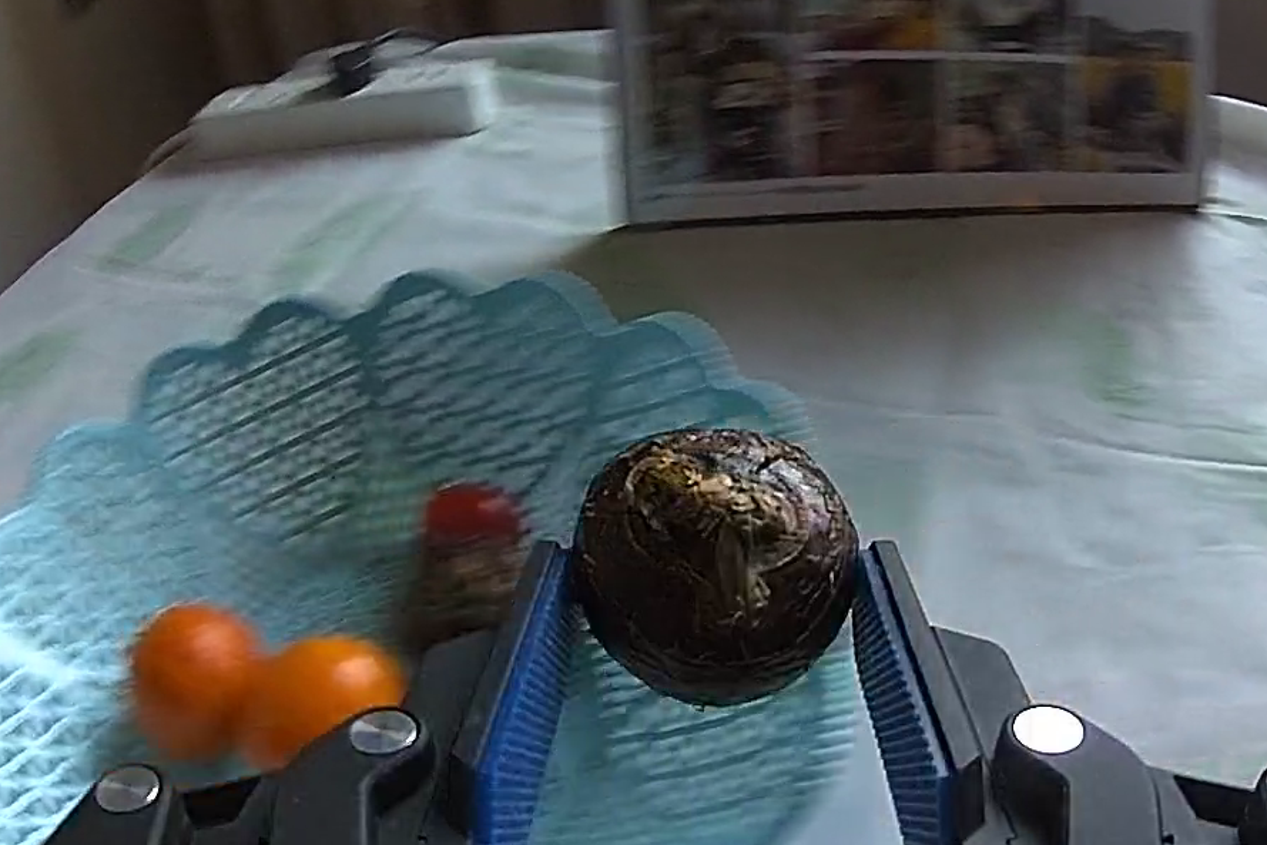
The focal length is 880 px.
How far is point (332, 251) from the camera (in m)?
0.371
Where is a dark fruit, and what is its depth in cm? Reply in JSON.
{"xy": [713, 549], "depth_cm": 10.5}
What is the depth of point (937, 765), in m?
0.074
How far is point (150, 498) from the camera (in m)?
0.213
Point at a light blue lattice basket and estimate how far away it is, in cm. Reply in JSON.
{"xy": [270, 472], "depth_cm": 23.6}
